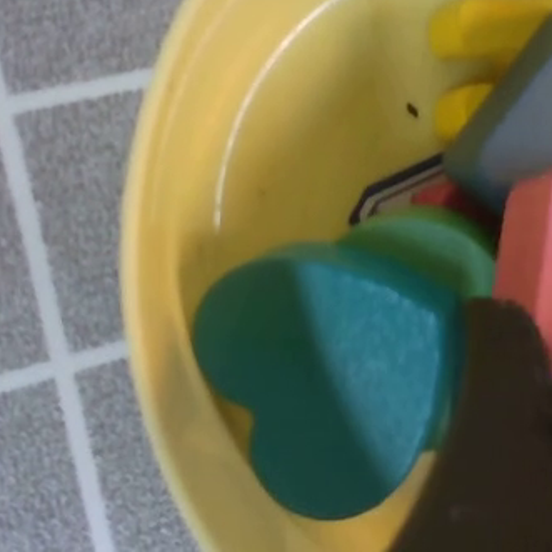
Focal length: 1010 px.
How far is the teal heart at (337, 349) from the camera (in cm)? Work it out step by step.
Actual span ≈ 3.3 cm
Opposite edges: (285, 249), (404, 478)
Apparent span = √((404 - 285)² + (478 - 249)²) = 258 px
Distance = focal length · actual span / apparent span = 1010 · 3.3 / 258 = 12.9 cm
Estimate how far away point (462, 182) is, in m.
0.142
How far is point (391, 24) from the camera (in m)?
0.159
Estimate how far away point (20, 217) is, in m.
0.148
